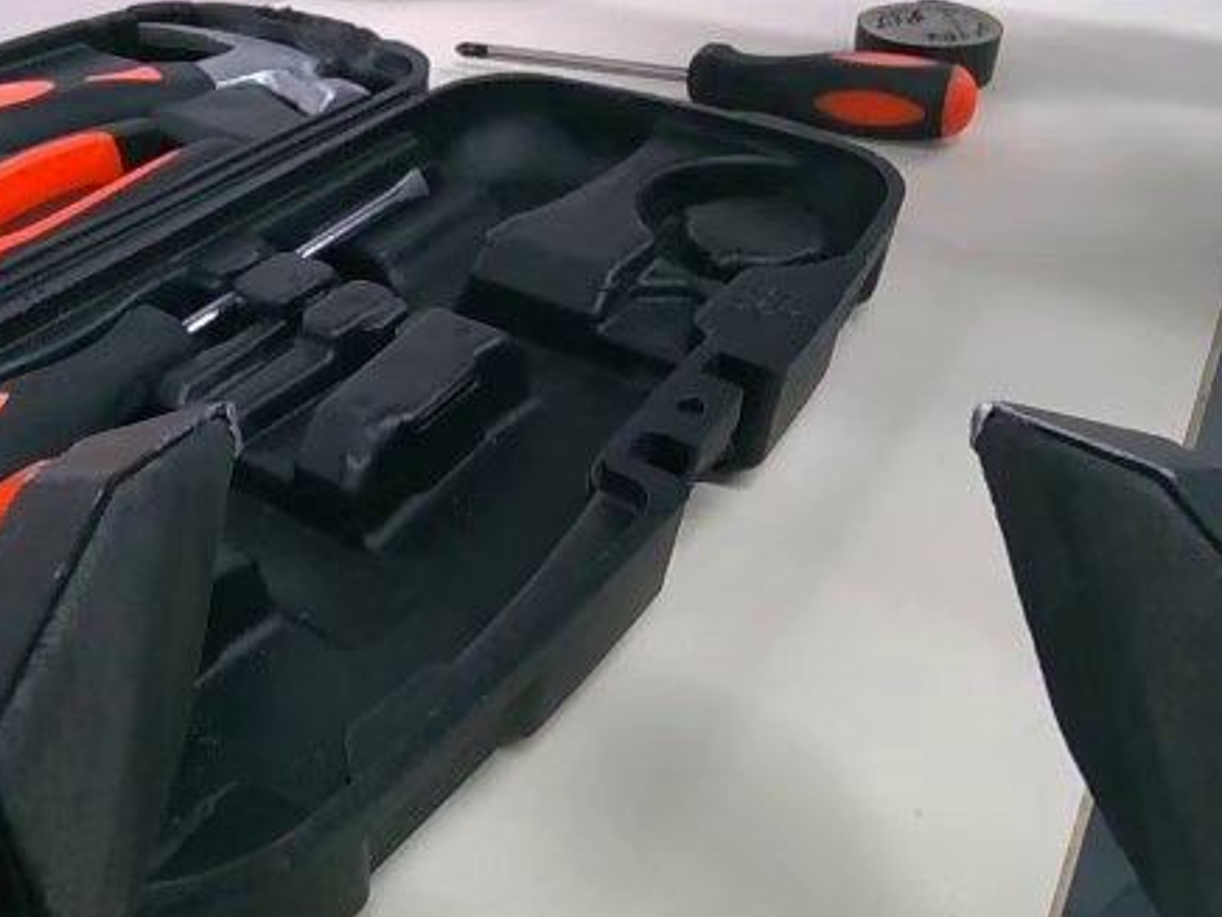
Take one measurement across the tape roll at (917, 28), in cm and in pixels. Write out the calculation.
Physical size ≈ 5.2 cm
Opposite edges: (861, 12), (998, 52)
Apparent size = √((998 − 861)² + (52 − 12)²) = 143 px
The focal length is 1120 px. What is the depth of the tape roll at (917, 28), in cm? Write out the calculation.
Distance = focal length × physical size / apparent size = 1120 × 5.2 / 143 = 40.7 cm
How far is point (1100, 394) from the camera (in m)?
0.24
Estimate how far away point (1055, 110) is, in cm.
36.1
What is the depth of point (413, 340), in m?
0.22
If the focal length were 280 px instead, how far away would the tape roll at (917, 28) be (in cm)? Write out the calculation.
Distance = focal length × physical size / apparent size = 280 × 5.2 / 143 = 10.2 cm
